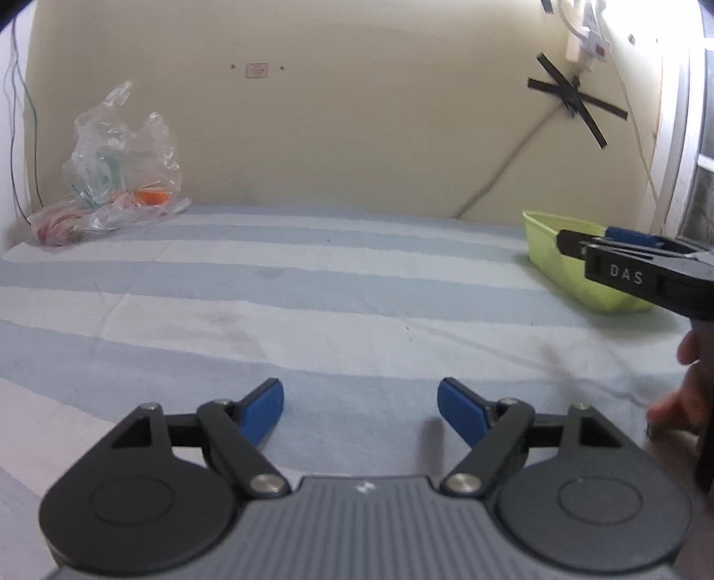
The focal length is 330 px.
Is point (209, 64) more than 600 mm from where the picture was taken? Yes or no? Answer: no
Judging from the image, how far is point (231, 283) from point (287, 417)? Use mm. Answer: about 142 mm
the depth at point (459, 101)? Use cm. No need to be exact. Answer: about 41 cm
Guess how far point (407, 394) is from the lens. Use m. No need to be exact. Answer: about 0.17 m
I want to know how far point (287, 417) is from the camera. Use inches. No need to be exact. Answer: about 6 in
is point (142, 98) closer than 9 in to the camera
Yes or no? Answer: no
